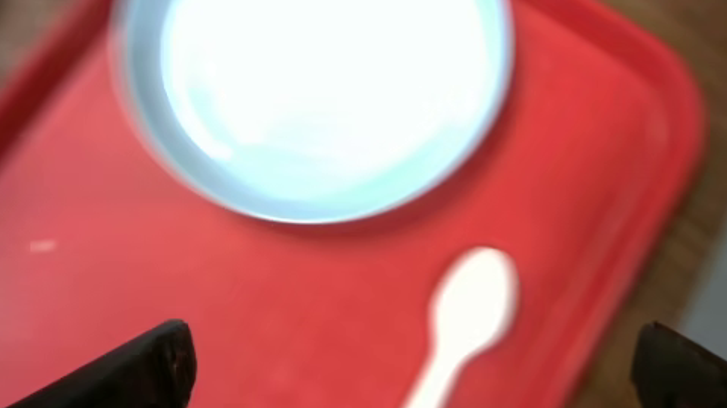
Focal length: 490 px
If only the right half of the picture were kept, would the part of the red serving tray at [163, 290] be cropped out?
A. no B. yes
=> B
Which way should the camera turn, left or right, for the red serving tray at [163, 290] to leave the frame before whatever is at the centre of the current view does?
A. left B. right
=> B
